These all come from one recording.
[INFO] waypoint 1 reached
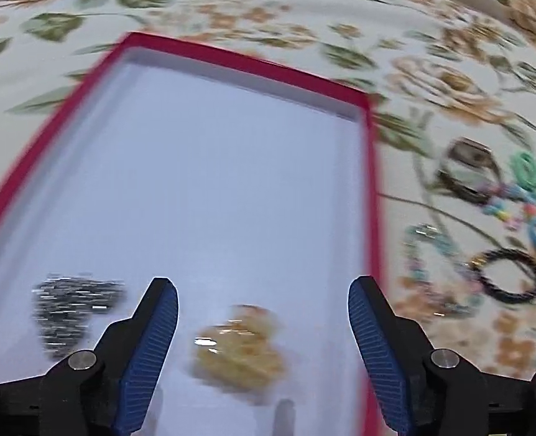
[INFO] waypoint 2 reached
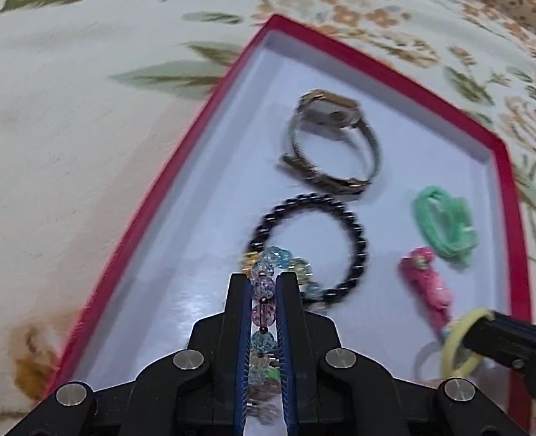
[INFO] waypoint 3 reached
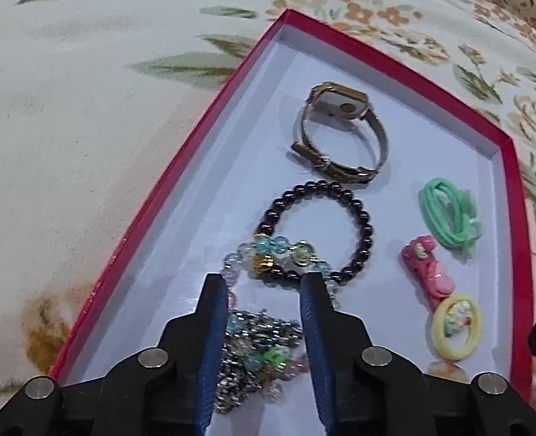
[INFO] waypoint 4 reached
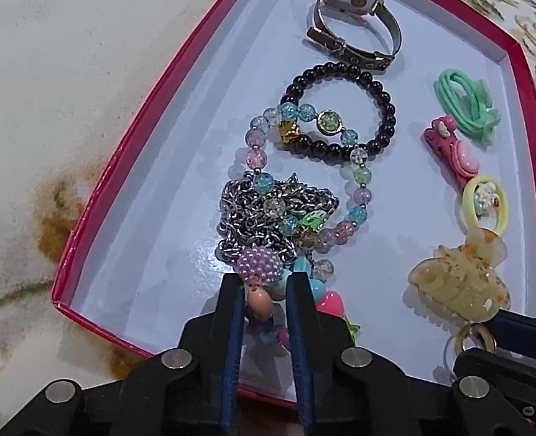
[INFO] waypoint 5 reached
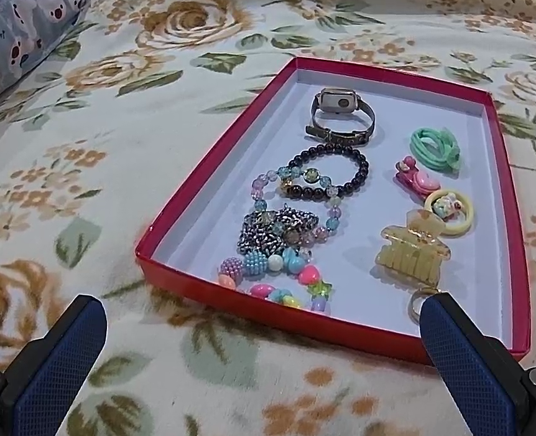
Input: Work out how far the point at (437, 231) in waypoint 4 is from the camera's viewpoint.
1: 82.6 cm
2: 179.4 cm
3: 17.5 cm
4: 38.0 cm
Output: 3
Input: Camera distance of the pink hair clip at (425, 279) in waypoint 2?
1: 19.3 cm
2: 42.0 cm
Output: 1
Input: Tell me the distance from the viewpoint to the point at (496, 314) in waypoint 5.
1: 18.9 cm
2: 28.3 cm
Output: 1
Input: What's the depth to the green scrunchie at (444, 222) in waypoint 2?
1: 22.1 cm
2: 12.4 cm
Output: 1
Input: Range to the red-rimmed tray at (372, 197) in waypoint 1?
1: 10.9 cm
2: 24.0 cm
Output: 2
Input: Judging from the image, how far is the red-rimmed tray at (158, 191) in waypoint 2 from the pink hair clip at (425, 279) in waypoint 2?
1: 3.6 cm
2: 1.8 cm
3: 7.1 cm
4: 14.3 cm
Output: 4
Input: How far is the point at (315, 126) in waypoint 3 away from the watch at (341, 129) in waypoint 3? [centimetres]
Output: 1.8 cm
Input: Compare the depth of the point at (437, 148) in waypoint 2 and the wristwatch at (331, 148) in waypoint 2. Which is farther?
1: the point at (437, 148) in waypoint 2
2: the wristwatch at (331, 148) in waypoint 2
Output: 1
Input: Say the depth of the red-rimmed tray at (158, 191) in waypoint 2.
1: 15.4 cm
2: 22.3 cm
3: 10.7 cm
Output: 1
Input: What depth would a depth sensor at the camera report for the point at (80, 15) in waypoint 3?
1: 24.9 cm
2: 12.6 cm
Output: 1
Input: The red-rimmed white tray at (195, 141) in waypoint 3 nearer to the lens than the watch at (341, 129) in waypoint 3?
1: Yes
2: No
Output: 1
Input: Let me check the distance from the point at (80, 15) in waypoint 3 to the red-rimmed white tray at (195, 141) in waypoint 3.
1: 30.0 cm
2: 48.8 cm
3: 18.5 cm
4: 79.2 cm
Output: 3
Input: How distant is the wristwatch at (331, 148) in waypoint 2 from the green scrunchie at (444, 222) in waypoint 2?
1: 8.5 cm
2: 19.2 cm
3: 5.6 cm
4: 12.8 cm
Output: 1
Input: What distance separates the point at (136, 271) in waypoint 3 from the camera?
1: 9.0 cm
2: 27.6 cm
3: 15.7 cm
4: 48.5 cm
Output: 3
